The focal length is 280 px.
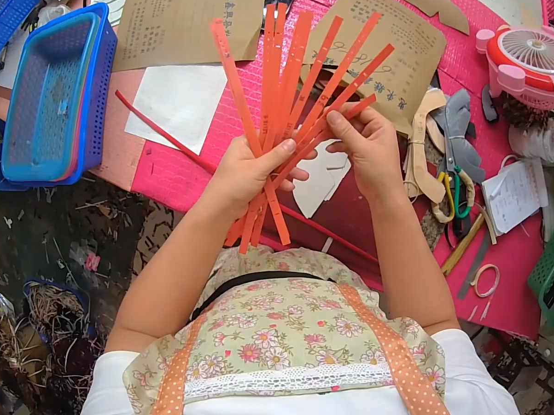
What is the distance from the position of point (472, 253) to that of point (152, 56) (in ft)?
2.78

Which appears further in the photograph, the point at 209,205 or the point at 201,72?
the point at 201,72

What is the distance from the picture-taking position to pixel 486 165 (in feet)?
1.73

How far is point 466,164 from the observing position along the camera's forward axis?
47.3 cm

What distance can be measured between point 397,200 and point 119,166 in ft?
1.79

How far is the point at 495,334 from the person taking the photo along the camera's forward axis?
124.7 centimetres

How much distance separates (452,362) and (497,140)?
55.7 cm

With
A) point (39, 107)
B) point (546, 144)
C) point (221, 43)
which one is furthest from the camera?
point (39, 107)

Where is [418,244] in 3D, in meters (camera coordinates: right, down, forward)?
(0.161, 0.043, 0.293)

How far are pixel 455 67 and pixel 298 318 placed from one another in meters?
0.63

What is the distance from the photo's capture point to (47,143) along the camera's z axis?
50.3cm

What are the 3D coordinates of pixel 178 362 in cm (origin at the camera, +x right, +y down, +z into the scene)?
(-8.3, 13.0, 20.1)

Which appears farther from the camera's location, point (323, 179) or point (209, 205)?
point (323, 179)

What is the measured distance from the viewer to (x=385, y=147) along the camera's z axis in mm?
283

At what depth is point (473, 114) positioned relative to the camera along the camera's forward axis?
513 mm

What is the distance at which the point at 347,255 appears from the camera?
20.76 inches

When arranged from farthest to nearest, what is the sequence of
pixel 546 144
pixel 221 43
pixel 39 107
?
pixel 39 107 → pixel 546 144 → pixel 221 43

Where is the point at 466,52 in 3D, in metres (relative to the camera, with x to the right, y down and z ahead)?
(0.456, -0.372, 0.492)

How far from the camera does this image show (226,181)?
290mm

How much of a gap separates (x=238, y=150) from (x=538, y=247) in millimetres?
812

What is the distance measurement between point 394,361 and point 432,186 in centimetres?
38.7

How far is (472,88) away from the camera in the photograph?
502 mm

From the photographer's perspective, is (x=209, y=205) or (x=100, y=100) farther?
(x=100, y=100)
